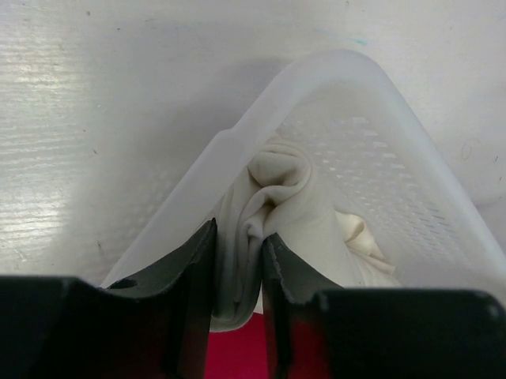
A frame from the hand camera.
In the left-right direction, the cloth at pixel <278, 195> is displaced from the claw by 1.9 cm to the right.
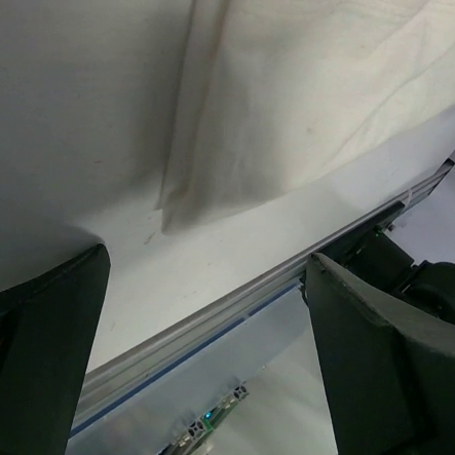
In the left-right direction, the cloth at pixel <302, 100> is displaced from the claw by 3.4 cm to the right.
